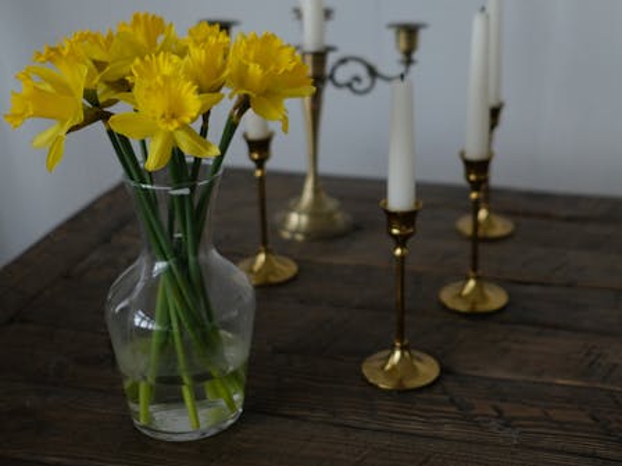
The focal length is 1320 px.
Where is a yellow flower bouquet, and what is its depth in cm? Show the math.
Location: (168, 193)
Endpoints: (147, 14), (193, 434)
Size in pixels = √((193 − 147)² + (434 − 14)²) = 423 px
Actual size ≈ 31.1 cm
Depth = focal length × actual size / size in pixels = 1320 × 31.1 / 423 = 97.0 cm
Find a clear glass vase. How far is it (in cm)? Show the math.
Location: (181, 312)
Endpoints: (172, 165), (183, 440)
Size in pixels = √((183 − 172)² + (440 − 165)²) = 275 px
Actual size ≈ 20.7 cm
Depth = focal length × actual size / size in pixels = 1320 × 20.7 / 275 = 99.4 cm
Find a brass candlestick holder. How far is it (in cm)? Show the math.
Location: (400, 354)
Endpoints: (400, 211), (400, 389)
Size in pixels = 389 − 211 = 178 px
Actual size ≈ 14.4 cm
Depth = focal length × actual size / size in pixels = 1320 × 14.4 / 178 = 106.8 cm
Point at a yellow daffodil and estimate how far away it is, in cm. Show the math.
Location: (164, 110)
Endpoints: (149, 54), (186, 154)
Size in pixels = √((186 − 149)² + (154 − 54)²) = 107 px
Actual size ≈ 7.2 cm
Depth = focal length × actual size / size in pixels = 1320 × 7.2 / 107 = 88.8 cm
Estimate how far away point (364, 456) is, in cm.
98.0
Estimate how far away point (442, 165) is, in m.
1.84
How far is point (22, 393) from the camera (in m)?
1.07
